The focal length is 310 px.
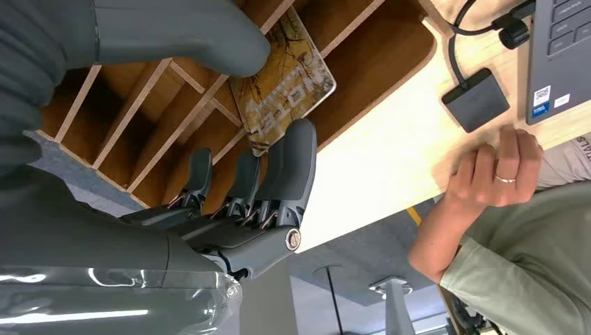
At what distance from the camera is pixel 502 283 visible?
0.503 meters

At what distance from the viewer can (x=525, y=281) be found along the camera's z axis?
504mm

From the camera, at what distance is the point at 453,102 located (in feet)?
1.289

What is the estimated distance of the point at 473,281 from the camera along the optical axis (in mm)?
514

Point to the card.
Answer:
(286,84)
